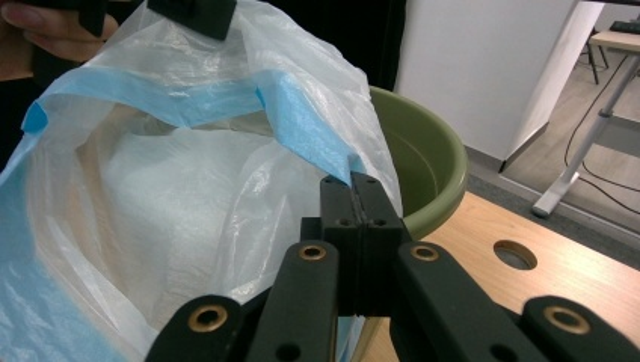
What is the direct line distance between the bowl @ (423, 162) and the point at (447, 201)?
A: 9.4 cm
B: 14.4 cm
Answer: A
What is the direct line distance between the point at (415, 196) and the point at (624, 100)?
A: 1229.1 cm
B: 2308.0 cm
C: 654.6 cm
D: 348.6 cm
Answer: D
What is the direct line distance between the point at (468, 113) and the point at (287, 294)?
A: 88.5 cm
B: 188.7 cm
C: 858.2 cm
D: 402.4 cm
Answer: B
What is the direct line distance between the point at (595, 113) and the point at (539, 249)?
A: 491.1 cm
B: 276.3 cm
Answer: B
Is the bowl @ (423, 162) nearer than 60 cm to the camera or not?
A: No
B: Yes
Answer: B
